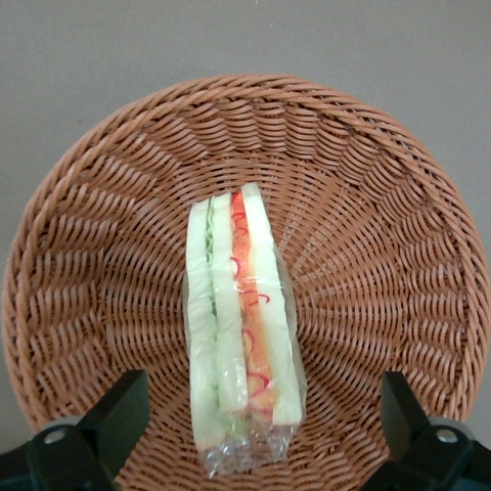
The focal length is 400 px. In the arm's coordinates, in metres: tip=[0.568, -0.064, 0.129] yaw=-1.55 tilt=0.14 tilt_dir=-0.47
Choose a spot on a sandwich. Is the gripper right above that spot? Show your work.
Sandwich: pixel (241, 328)
Spot straight below the gripper: (268, 368)
Gap right in the picture ≈ -0.012 m
Gap up in the picture ≈ 0.016 m
Picture right, in the arm's axes = (cos(yaw), sin(yaw)) = (cos(-1.55), sin(-1.55)) = (0.021, -1.000)
Picture up, in the arm's axes = (-sin(yaw), cos(yaw)) = (1.000, 0.021)
Move = gap right * picture right + gap up * picture up = -0.012 * (0.021, -1.000) + 0.016 * (1.000, 0.021) = (0.016, 0.012) m
Target = tip + move = (0.568, -0.064) + (0.016, 0.012) = (0.584, -0.052) m
Length of the move = sqrt(0.016^2 + 0.012^2) = 0.02000 m
Lined up (within 0.02 m)? 0.02000 >= 0.02, so no
